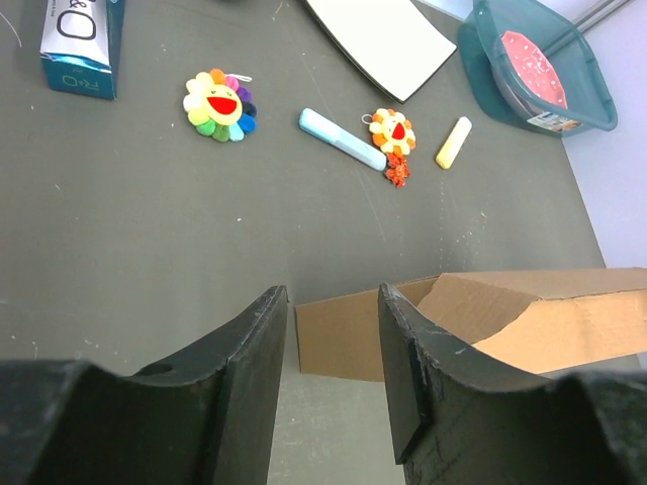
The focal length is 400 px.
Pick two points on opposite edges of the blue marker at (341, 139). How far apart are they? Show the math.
Physical size ~ 11.8 cm
Opposite edges: (300, 116), (385, 165)
Apparent size = sqrt((385 - 300)**2 + (165 - 116)**2) = 98 px
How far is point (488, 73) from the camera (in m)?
0.677
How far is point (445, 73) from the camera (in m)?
0.637
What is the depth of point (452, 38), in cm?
68.5
